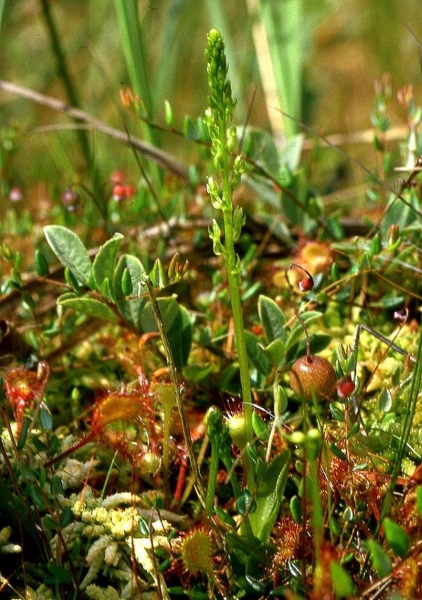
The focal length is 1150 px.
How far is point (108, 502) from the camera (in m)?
0.263
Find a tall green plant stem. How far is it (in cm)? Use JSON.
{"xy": [225, 205], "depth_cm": 23.1}
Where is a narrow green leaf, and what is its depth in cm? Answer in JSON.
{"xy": [270, 496], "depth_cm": 24.8}
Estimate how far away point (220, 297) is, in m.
0.327
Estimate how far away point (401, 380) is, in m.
0.284
